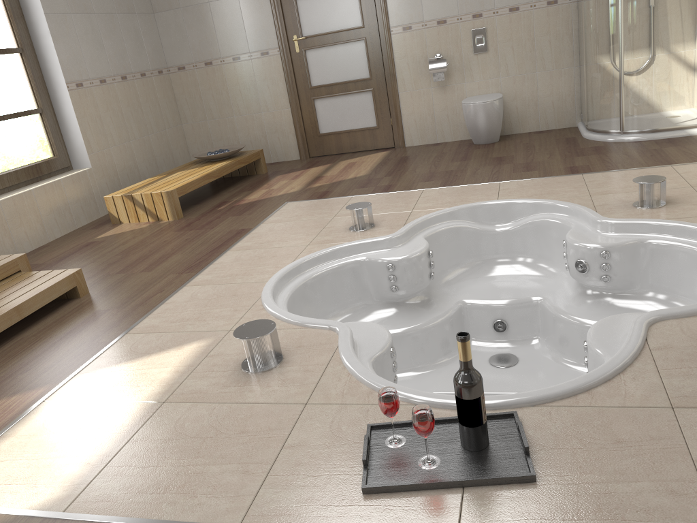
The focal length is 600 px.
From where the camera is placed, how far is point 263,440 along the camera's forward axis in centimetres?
169

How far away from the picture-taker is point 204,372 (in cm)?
212

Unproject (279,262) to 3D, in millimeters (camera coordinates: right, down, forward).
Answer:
(-358, 5, 3125)

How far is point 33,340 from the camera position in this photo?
2675mm

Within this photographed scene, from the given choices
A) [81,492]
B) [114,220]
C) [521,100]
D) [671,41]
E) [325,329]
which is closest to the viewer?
[81,492]

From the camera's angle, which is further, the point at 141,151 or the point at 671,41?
the point at 141,151

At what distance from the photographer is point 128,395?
2.06 meters

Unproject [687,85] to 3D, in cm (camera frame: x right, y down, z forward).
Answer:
(234, -122, 417)

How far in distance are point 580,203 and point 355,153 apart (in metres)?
2.94

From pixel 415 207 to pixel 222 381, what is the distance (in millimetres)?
1984

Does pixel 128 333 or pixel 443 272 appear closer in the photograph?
pixel 128 333

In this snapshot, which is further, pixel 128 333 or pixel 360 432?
pixel 128 333

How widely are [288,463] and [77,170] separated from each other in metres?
4.04

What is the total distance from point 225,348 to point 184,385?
255 mm

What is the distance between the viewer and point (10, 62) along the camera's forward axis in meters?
4.42

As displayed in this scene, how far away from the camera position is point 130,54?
17.9 feet

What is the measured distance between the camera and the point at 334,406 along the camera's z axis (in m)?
1.79

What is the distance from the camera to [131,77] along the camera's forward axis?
547 cm

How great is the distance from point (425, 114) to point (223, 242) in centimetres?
271

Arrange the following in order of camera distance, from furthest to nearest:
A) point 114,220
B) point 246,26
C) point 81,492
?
point 246,26
point 114,220
point 81,492

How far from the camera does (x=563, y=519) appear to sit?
4.12 feet

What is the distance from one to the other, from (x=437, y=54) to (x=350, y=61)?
804 millimetres

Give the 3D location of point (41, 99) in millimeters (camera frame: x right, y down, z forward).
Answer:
(-2362, -1242, 4639)
